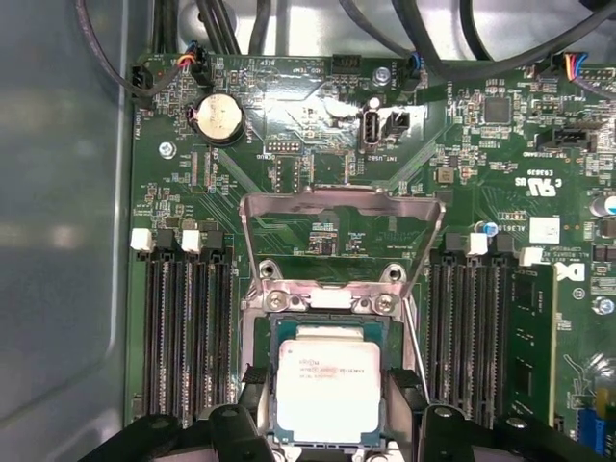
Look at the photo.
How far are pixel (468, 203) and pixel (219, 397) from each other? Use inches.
Roughly 5.6 inches in a straight line.
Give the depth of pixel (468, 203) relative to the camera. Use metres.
The depth is 0.170 metres.
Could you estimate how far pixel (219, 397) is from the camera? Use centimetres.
Close to 17.0 centimetres.
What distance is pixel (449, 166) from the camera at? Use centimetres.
It's 17.0 centimetres away.
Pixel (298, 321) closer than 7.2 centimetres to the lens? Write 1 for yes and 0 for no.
0
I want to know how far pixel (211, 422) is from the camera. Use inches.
About 4.1 inches.
